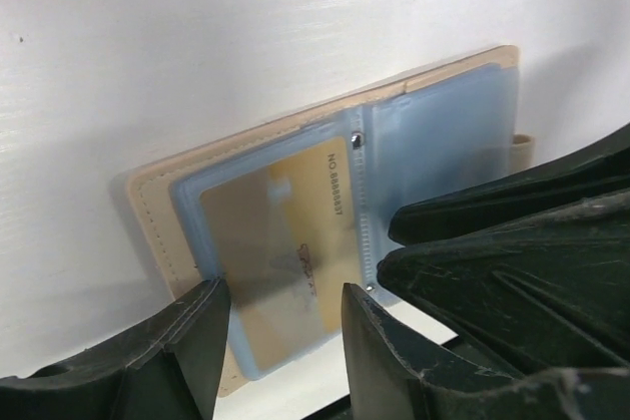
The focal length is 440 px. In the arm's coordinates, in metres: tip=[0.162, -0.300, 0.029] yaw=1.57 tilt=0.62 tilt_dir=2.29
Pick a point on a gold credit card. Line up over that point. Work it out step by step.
Gold credit card: pixel (286, 228)
Going straight down, the gripper lands at: (268, 273)
Offset right in the image ≈ 0.008 m
Offset up in the image ≈ 0.017 m
Image right, in the arm's axes = (cos(yaw), sin(yaw)) = (cos(1.57), sin(1.57)) = (0.001, 1.000)
Image up, in the arm's axes = (-sin(yaw), cos(yaw)) = (-1.000, 0.001)
Move = offset right × image right + offset up × image up = 0.008 × (0.001, 1.000) + 0.017 × (-1.000, 0.001) = (-0.017, 0.008) m
Goal = tip + move = (0.162, -0.300) + (-0.017, 0.008) = (0.145, -0.292) m
Length of the move = √((-0.017)² + 0.008²) = 0.019 m
Lined up before the move (within 0.02 m)? 0.019 < 0.02, so yes
